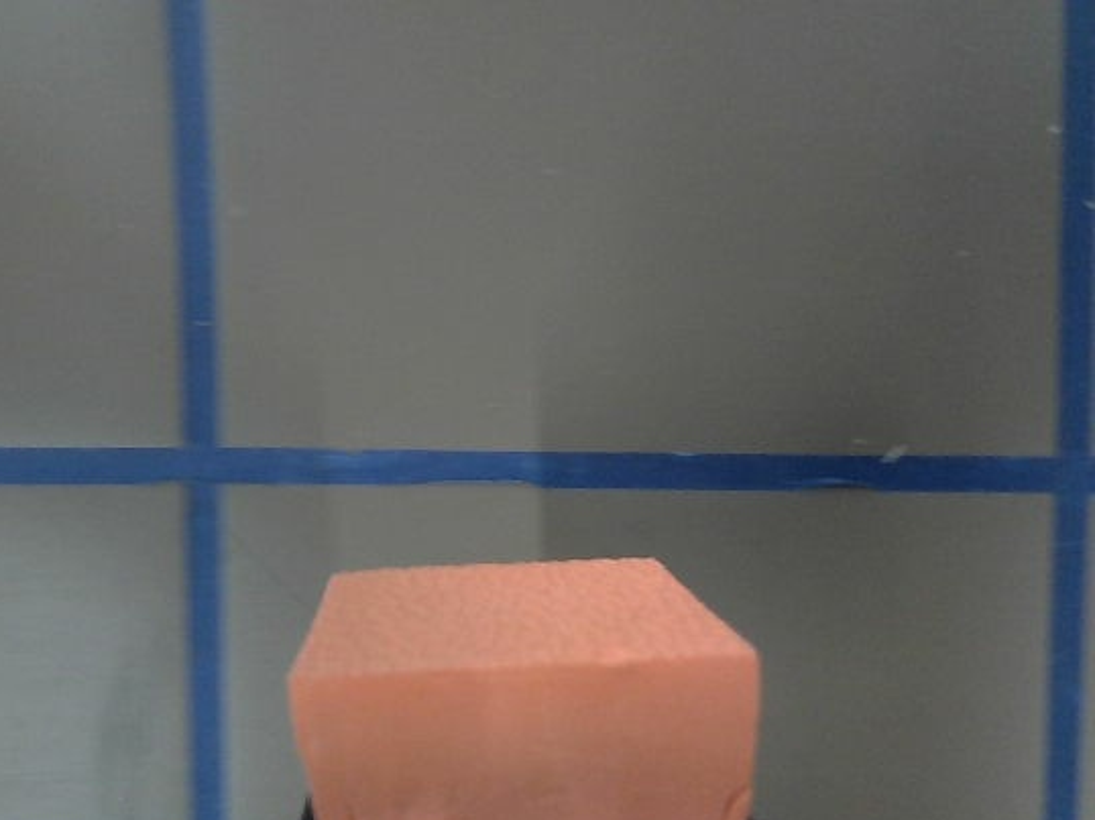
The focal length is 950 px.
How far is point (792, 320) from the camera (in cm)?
25.1
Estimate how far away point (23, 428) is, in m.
0.25
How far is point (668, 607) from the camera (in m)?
0.14
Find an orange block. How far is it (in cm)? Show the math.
Location: (528, 733)
Endpoints: (308, 768), (752, 768)
Apparent span = 752 − 308 = 444 px
Real span ≈ 5.7 cm
Distance from the camera = focal length × real span ÷ apparent span = 950 × 5.7 ÷ 444 = 12.2 cm
